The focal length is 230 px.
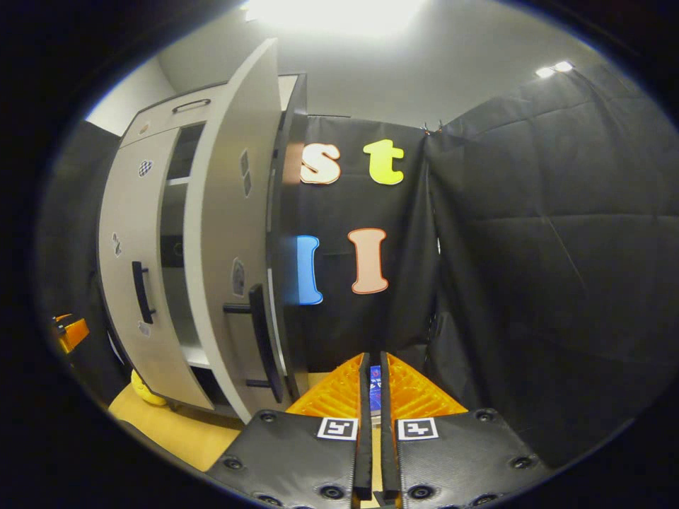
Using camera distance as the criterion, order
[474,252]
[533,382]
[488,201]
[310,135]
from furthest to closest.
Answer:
[310,135] > [474,252] > [488,201] > [533,382]

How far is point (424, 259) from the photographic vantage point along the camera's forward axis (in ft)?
3.163

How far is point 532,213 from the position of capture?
0.423 metres

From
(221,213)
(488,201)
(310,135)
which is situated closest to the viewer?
(221,213)

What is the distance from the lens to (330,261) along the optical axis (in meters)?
0.956

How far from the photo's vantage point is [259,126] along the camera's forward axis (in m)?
0.245

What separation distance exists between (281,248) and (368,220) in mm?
636

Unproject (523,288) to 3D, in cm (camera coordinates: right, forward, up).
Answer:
(49.7, 46.3, -10.5)

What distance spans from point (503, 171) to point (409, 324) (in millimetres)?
841

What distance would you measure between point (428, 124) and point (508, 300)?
3.624 feet

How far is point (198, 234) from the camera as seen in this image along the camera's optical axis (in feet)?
0.462

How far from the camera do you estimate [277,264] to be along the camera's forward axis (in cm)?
39.0

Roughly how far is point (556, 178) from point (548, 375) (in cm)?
60.3

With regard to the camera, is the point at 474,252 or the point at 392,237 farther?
the point at 392,237

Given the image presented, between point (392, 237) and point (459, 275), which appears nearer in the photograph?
point (459, 275)

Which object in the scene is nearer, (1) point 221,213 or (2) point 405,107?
(1) point 221,213

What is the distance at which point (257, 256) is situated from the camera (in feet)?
1.035

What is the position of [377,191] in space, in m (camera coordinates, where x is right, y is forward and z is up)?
(0.165, 0.981, 0.324)

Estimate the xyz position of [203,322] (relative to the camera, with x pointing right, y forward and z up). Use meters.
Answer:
(-0.110, 0.148, -0.058)

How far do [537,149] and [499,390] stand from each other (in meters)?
0.887

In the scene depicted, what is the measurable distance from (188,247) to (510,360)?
817 millimetres

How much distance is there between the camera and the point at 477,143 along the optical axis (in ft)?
2.026

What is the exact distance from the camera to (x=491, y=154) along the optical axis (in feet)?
1.824
